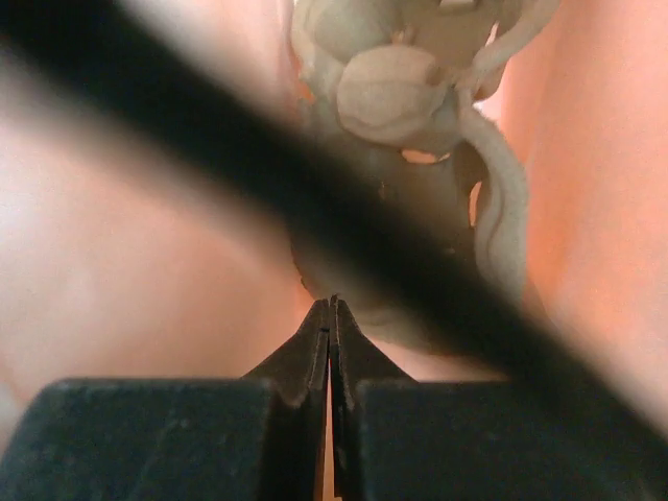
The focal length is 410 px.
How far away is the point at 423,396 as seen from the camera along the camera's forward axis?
0.109ft

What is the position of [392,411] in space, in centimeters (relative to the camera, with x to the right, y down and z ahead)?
(0.5, 1.2, 3.2)

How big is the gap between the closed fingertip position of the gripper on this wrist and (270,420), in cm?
11.4

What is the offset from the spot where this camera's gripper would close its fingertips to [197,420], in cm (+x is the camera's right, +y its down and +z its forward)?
(-0.9, -0.6, -11.7)

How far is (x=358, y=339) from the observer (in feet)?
0.34

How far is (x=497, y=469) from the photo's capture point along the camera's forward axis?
0.03 m

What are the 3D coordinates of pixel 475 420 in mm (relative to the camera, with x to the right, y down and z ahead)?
(11, 13, 32)

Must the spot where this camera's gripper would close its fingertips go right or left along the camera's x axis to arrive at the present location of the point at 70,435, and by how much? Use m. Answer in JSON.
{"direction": "left", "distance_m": 0.019}

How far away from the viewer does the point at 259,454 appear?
0.03 m

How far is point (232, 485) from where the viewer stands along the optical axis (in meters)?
0.03

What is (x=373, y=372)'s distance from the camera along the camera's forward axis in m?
0.08

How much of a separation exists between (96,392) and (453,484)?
29mm

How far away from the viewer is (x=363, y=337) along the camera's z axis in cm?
10.4

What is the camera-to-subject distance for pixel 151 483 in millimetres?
29

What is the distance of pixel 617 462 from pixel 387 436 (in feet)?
0.06

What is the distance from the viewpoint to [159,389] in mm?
34

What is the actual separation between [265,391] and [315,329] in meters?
0.07

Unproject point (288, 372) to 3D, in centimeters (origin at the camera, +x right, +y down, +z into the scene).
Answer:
(-0.9, 2.3, 8.2)

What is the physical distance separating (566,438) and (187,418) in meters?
0.03
